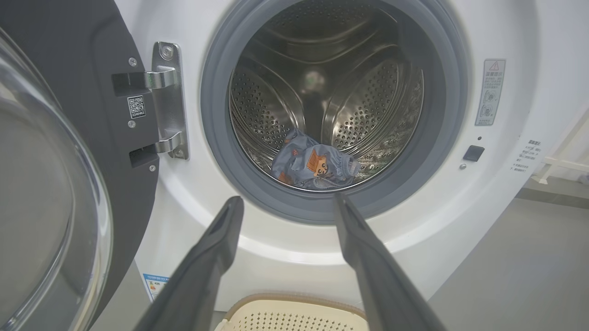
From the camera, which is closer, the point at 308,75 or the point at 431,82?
the point at 431,82

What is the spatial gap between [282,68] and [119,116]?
45.6 centimetres

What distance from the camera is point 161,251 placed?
0.377 meters

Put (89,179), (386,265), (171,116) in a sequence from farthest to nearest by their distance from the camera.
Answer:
(171,116)
(89,179)
(386,265)

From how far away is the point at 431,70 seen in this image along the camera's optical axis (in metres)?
0.279

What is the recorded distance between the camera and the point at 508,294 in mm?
646

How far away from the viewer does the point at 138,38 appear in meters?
0.229

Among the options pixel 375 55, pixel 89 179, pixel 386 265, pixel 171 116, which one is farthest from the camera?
pixel 375 55

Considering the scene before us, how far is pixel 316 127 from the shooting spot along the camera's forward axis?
0.674 metres

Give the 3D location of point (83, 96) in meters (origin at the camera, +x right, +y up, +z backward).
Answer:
(-0.162, 0.049, -0.169)

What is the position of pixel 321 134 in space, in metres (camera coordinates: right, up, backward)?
(0.082, 0.073, -0.682)

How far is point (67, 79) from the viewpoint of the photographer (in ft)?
0.511

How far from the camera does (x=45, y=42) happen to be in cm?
13.8

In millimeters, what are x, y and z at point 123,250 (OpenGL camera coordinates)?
(-183, -98, -238)

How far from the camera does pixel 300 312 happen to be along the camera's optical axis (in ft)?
1.393

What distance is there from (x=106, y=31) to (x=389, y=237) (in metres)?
0.447

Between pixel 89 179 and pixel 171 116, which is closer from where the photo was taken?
pixel 89 179

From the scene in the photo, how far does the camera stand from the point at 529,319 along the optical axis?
22.61 inches

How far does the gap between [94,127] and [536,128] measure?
0.481 m

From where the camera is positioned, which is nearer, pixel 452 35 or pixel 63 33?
pixel 63 33

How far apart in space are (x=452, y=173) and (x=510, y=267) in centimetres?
76.0

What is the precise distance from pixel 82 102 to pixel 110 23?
67 millimetres

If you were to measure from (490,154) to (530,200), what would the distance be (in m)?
1.400
